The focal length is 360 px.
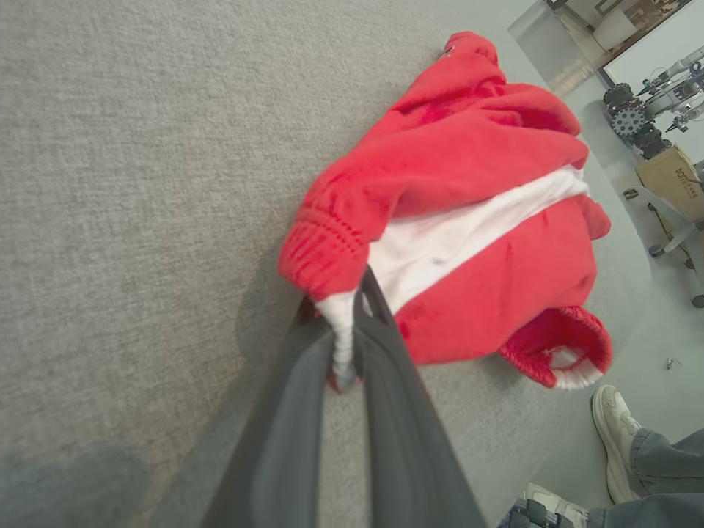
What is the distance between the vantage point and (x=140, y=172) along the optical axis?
0.345ft

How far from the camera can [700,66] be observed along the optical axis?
255.3cm

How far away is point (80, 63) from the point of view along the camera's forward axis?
0.345ft

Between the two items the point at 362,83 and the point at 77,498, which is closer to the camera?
the point at 77,498

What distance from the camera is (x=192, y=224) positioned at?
0.361ft

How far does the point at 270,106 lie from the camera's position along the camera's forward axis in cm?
14.6

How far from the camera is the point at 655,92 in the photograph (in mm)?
2749

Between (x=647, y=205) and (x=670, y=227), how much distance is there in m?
0.183

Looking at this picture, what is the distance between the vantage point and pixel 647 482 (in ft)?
2.765

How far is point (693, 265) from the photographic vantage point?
218.2 centimetres

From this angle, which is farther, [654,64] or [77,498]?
[654,64]

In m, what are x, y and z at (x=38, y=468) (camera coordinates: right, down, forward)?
(-0.069, 0.046, 0.073)

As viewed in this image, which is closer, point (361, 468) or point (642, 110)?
point (361, 468)

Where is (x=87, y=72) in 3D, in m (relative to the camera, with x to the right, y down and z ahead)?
(-0.085, -0.062, 0.106)

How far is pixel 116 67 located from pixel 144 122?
0.075 feet

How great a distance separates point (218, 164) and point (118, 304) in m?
0.057

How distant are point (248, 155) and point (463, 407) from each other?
141mm

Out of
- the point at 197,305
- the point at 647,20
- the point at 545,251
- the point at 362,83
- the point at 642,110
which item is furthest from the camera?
the point at 647,20

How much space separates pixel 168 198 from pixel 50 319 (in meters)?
0.046

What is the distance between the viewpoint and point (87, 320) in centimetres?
8.6

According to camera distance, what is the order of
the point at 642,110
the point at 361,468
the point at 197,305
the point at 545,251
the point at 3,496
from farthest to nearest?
the point at 642,110
the point at 545,251
the point at 361,468
the point at 197,305
the point at 3,496

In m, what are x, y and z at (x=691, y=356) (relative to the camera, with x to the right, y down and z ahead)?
(1.495, 0.407, 1.603)
